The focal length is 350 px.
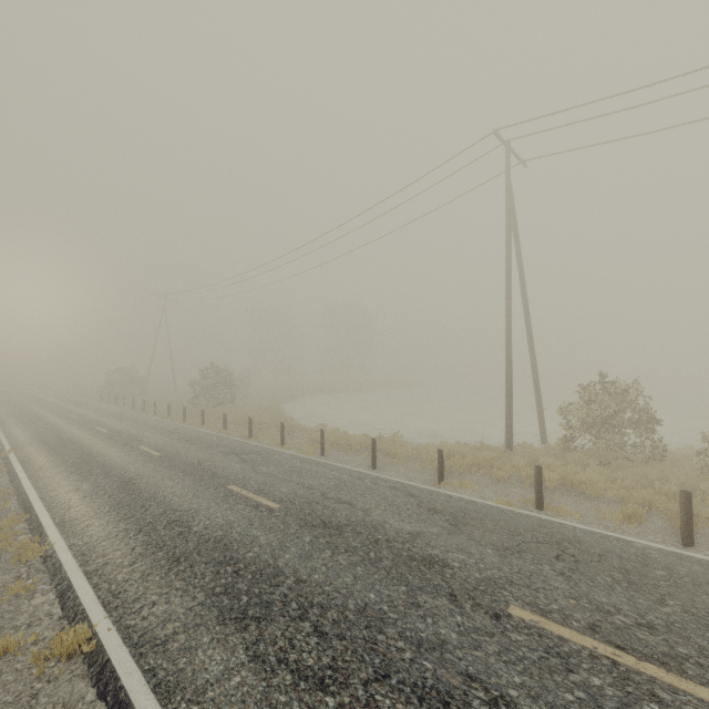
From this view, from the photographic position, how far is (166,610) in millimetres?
4922

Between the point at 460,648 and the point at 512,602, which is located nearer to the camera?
the point at 460,648

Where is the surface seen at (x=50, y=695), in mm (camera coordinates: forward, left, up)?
(3908, 3353, -3756)

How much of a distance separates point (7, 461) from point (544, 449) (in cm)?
2003

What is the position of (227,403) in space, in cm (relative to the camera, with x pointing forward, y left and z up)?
(2889, 1034, -402)

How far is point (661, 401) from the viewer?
3494cm

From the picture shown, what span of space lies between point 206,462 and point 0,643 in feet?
25.1

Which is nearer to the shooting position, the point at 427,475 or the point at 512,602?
the point at 512,602

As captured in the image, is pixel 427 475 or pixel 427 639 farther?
pixel 427 475

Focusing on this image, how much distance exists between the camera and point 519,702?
11.3ft

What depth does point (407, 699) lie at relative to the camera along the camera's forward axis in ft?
11.5

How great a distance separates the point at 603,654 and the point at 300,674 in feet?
11.1

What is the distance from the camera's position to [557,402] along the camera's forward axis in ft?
111

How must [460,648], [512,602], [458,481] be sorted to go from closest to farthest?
[460,648] → [512,602] → [458,481]

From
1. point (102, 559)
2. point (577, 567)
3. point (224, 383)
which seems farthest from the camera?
point (224, 383)

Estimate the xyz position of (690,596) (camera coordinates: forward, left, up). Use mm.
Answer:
(4949, -4694, -3379)

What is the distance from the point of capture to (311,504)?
27.3 ft

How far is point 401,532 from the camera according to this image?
6902 millimetres

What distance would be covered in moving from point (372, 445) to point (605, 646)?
8165 mm

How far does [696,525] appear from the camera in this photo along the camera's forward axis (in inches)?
276

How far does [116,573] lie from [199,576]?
4.86 feet

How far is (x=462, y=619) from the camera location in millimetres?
4535
